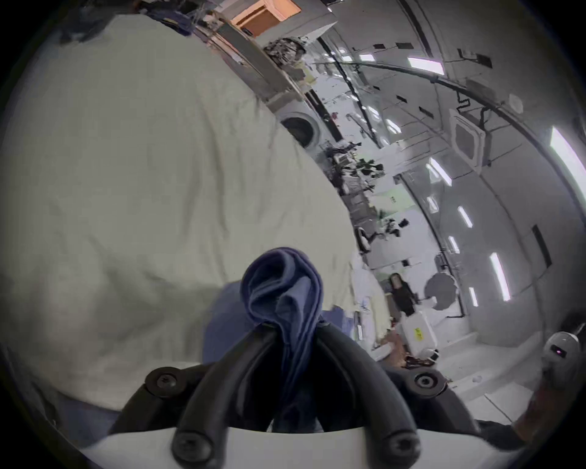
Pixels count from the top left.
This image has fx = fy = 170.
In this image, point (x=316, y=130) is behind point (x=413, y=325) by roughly 1.09 meters.
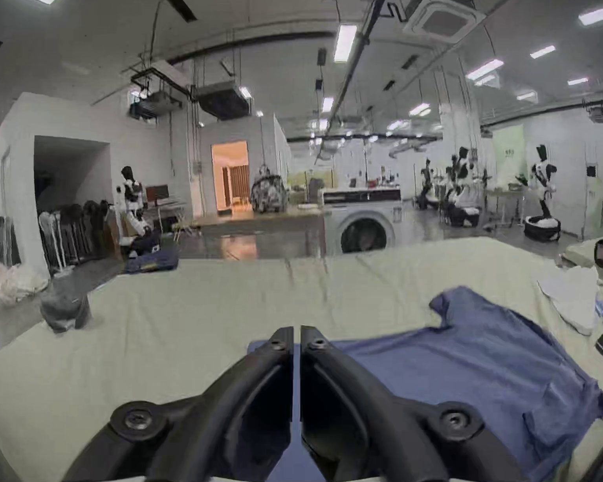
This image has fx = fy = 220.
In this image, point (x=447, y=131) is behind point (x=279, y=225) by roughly 3.95 meters.
